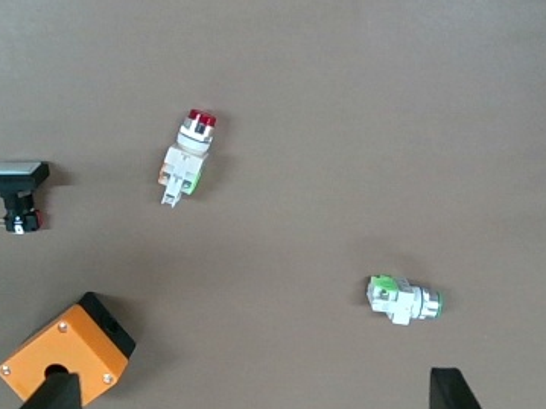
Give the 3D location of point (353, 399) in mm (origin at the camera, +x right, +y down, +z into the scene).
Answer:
(79, 189, 586)

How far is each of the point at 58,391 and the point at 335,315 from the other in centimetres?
43.8

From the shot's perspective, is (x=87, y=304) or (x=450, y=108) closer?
(x=450, y=108)

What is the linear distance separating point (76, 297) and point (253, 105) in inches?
9.66

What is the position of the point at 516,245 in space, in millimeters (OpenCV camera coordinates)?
(225, 38, 539)

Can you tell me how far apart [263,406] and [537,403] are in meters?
0.269

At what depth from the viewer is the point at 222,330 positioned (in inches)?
22.47

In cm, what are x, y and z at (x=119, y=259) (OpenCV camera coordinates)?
(-14.1, 5.0, 55.5)

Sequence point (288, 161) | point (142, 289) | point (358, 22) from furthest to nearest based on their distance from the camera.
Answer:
point (142, 289) → point (288, 161) → point (358, 22)

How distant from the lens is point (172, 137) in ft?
1.716

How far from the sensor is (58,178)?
0.536 metres

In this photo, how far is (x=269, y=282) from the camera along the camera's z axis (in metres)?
0.556

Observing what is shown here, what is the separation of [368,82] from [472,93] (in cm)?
9.2

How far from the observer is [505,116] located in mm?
509

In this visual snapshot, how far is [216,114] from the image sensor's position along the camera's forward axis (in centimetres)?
51.6

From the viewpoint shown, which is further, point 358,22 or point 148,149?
point 148,149

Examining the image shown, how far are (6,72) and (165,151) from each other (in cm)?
15.2

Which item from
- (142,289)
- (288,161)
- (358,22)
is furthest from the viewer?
(142,289)

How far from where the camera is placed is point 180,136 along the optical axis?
19.63 inches

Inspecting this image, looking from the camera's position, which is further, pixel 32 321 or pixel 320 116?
pixel 32 321

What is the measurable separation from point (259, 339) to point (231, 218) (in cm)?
12.3

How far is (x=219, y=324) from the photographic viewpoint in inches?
22.41

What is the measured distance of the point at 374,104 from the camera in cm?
50.9
